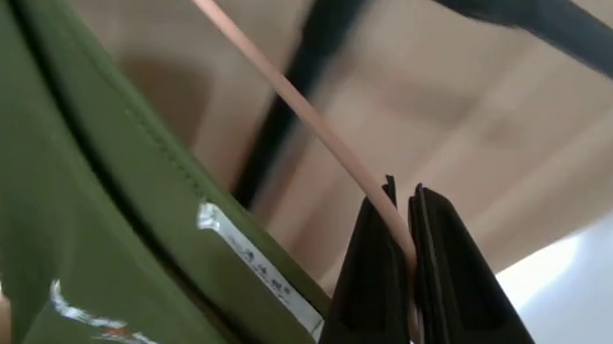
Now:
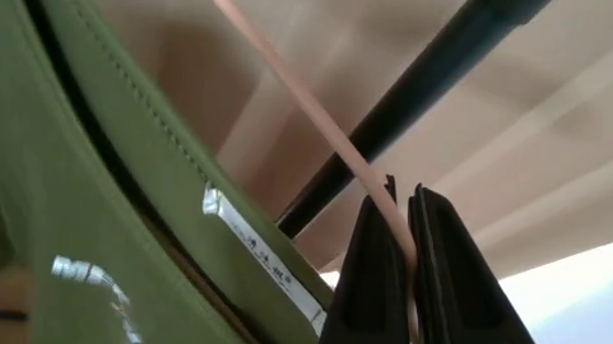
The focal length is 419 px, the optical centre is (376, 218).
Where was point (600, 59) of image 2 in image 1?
[507, 74]
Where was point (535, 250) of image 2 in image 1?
[496, 258]
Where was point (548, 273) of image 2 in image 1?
[511, 278]
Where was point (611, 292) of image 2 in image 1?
[569, 288]
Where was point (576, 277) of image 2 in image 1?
[536, 278]
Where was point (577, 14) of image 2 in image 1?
[474, 38]
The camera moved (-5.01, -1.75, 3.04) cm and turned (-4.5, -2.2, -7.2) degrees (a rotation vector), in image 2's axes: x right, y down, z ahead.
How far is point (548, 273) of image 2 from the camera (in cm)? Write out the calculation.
In image 1: (511, 278)
Lens distortion: small
With the camera's turn undone = (511, 278) rotated by (4.5, 2.2, 7.2) degrees = (521, 263)
Parallax in x = 521 - 548 = -27 px
Pixels from centre = 521 - 376 = 145 px
Depth = (focal length * move right - pixels from centre * move ahead) / parallax = (419 * (-5.01) - 145 * 3.04) / (-27) = (-2099.19 - 440.8) / (-27) = -2539.99 / (-27) = 94.1 cm
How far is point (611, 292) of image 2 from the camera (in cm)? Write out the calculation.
In image 1: (569, 288)
Lens distortion: small
With the camera's turn undone = (569, 288) rotated by (4.5, 2.2, 7.2) degrees = (578, 280)
Parallax in x = 578 - 611 = -33 px
Pixels from centre = 578 - 376 = 202 px
Depth = (focal length * move right - pixels from centre * move ahead) / parallax = (419 * (-5.01) - 202 * 3.04) / (-33) = (-2099.19 - 614.08) / (-33) = -2713.27 / (-33) = 82.2 cm
